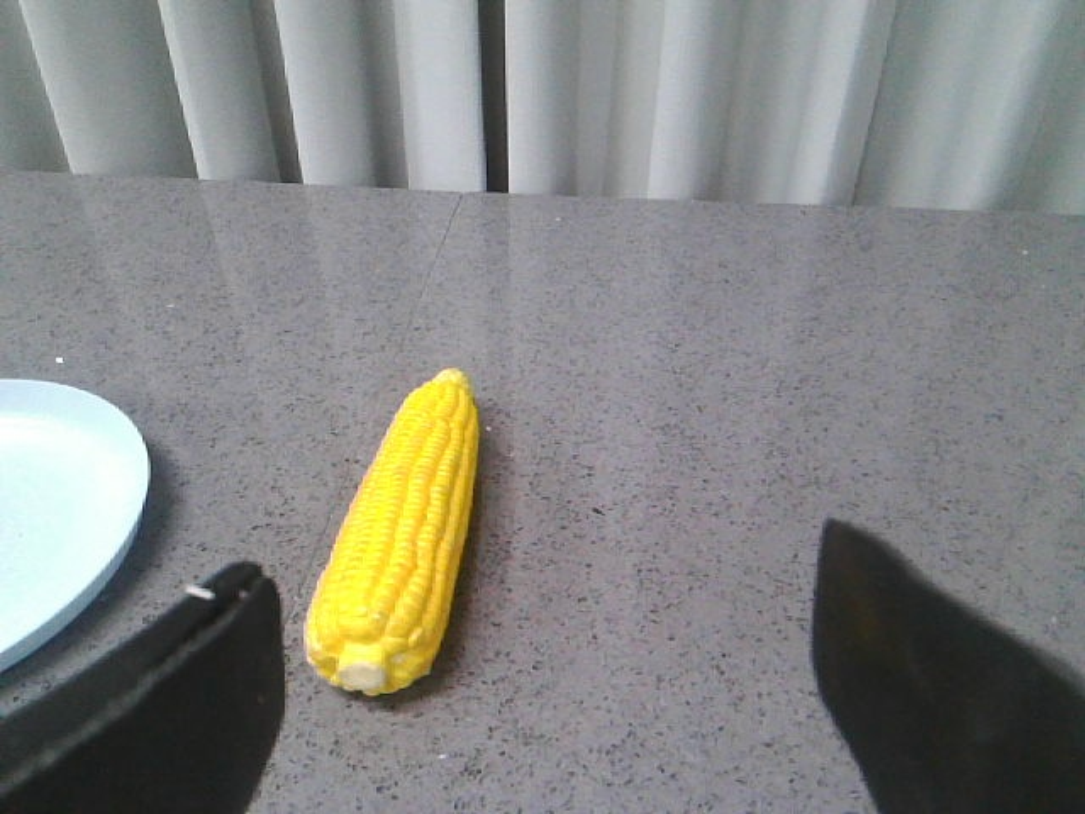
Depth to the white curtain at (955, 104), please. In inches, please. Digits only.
25.1
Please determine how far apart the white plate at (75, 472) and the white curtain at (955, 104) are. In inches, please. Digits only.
25.2
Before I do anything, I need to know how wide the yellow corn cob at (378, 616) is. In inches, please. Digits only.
1.9
